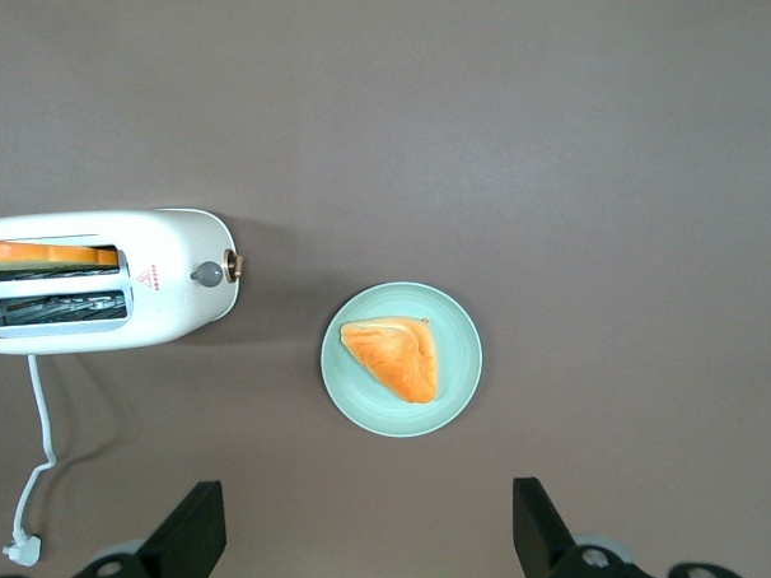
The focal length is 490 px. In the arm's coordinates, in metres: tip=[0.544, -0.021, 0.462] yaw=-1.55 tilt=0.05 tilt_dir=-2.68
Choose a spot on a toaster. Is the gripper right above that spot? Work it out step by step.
Toaster: pixel (173, 283)
Where the gripper would land: (389, 286)
Gap right in the picture ≈ -0.195 m
Gap up in the picture ≈ 0.028 m
Picture right, in the arm's axes = (cos(yaw), sin(yaw)) = (cos(-1.55), sin(-1.55)) = (0.021, -1.000)
Picture up, in the arm's axes = (-sin(yaw), cos(yaw)) = (1.000, 0.021)
Move = gap right × picture right + gap up × picture up = -0.195 × (0.021, -1.000) + 0.028 × (1.000, 0.021) = (0.024, 0.196) m
New position = tip + move = (0.544, -0.021) + (0.024, 0.196) = (0.568, 0.175) m
Distance to move = √(0.024² + 0.196²) = 0.197 m
Lined up (within 0.02 m)? 0.197 ≥ 0.02, so no
